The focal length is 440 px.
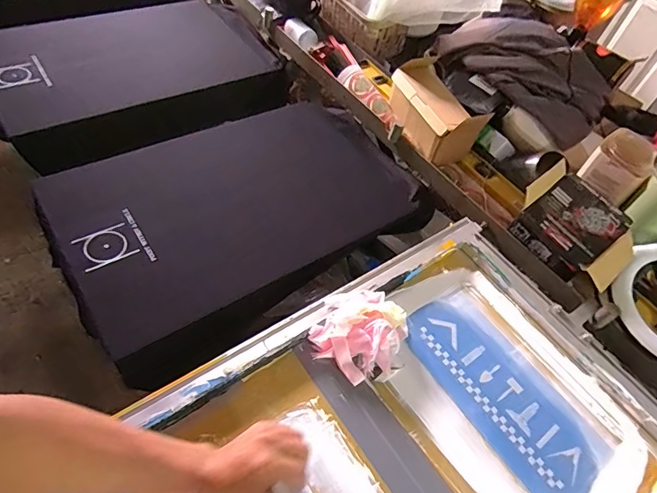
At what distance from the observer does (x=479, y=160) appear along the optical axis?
1006 millimetres

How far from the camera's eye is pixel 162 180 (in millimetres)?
932

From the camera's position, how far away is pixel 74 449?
1.344 feet

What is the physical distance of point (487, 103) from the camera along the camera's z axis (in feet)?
3.387

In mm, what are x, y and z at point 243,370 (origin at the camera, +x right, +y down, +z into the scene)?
(-123, 181, 642)

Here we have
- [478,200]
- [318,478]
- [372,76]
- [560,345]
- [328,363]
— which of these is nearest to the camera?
[318,478]

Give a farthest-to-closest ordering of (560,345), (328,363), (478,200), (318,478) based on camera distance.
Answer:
1. (478,200)
2. (560,345)
3. (328,363)
4. (318,478)

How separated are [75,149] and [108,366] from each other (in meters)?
1.029

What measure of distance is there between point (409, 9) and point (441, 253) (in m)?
0.709

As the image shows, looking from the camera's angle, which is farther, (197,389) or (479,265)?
(479,265)

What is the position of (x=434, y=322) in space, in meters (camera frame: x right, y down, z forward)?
(0.184, 0.131, 0.761)

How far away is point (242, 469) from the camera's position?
44.6cm

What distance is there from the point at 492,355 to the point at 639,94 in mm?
2116

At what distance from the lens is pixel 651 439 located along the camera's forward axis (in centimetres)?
68.0

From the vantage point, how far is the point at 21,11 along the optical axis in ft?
4.420

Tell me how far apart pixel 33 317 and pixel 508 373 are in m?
1.887

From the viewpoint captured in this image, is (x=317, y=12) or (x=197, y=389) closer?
(x=197, y=389)

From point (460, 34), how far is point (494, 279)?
685 mm

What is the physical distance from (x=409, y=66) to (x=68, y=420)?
0.953 metres

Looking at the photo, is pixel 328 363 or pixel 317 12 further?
pixel 317 12

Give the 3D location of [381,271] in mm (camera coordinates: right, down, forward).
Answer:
(94, 43, 779)

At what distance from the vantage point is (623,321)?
77.6 cm

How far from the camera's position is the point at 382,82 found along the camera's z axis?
118.2cm
